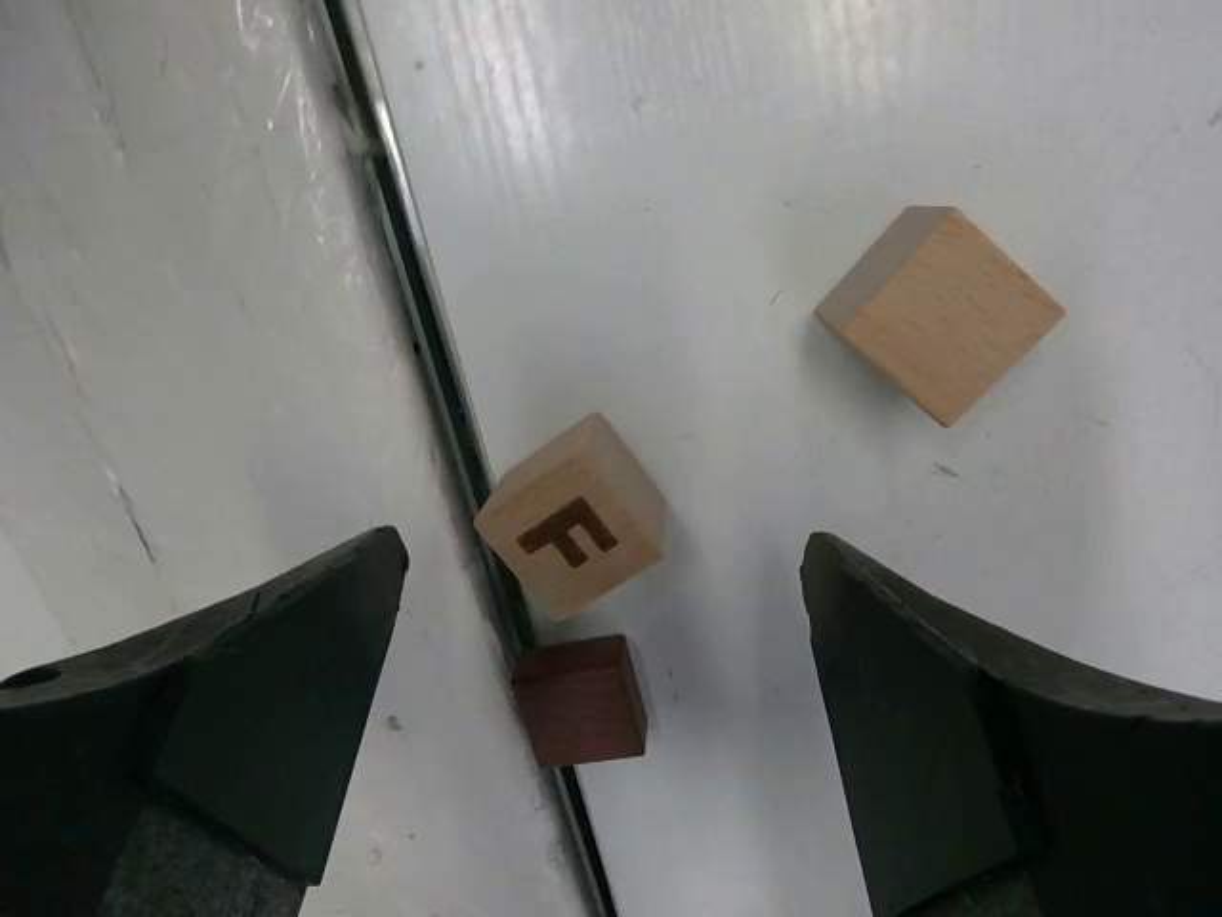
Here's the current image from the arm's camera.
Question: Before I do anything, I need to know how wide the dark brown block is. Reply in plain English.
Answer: Best guess: 3.2cm.

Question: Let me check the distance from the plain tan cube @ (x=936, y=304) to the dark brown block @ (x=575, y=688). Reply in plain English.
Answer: They're about 12.5cm apart.

